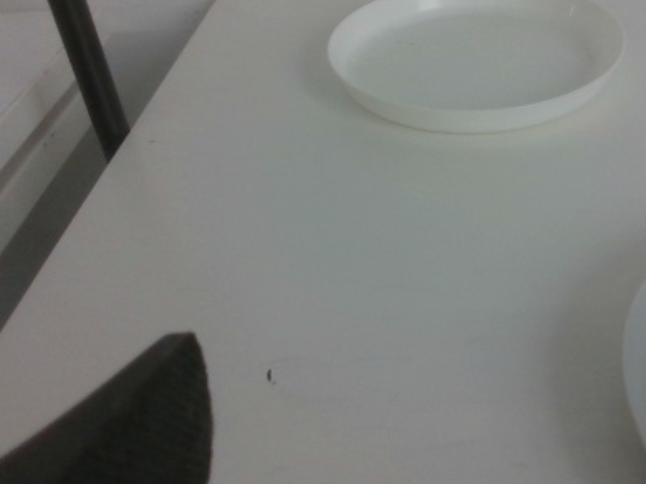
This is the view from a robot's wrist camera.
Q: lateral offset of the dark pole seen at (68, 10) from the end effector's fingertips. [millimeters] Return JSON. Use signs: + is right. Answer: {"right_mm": -187}
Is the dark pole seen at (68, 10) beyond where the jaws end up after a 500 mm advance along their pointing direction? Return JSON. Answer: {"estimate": false}
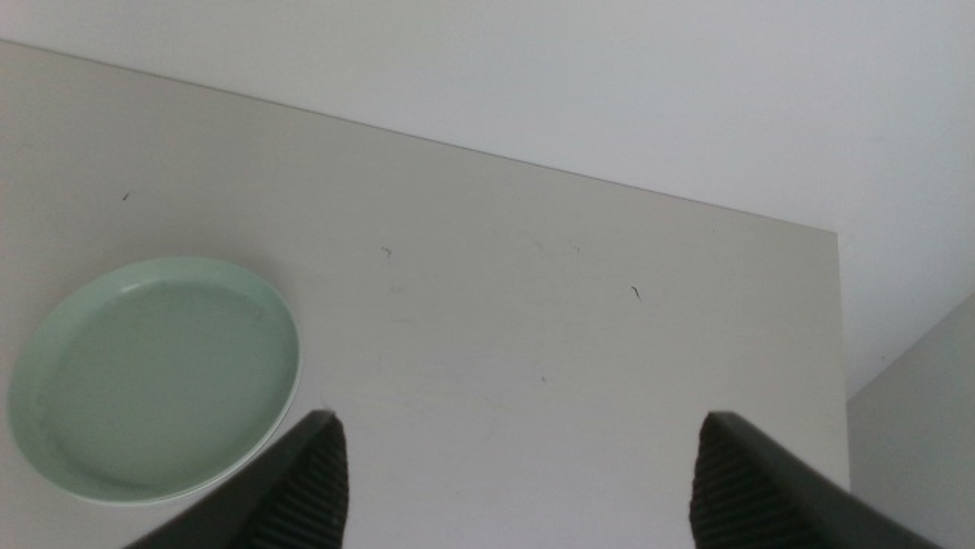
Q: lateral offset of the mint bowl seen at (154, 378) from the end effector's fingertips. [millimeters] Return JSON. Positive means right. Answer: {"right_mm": -242}
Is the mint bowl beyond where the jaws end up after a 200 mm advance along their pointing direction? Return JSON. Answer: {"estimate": true}
